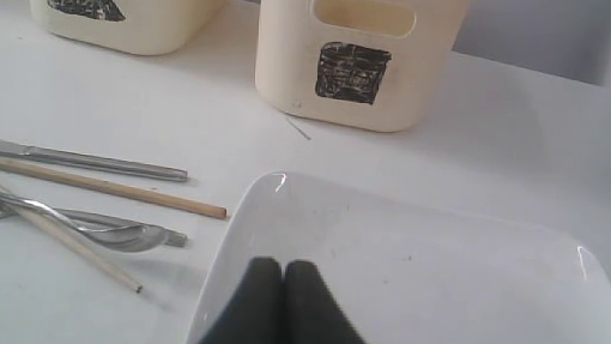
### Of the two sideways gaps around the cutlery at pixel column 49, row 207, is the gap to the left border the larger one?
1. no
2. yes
1.

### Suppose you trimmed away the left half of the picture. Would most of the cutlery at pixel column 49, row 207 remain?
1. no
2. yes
1.

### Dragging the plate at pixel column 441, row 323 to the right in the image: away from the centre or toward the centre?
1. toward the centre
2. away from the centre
2.

